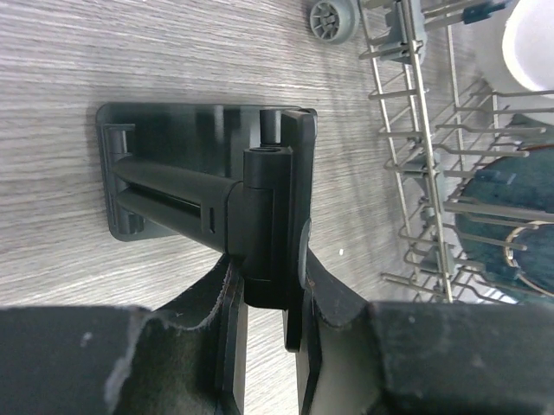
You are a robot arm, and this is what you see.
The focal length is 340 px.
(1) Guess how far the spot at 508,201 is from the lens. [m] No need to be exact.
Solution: About 0.32 m
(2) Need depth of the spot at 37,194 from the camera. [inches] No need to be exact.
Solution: About 6 in
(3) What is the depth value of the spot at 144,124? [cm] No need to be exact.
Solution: About 17 cm
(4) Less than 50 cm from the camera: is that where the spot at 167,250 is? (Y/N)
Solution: Y
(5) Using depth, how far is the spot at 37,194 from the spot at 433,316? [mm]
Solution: About 174 mm
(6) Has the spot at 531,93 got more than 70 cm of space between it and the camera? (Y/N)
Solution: N
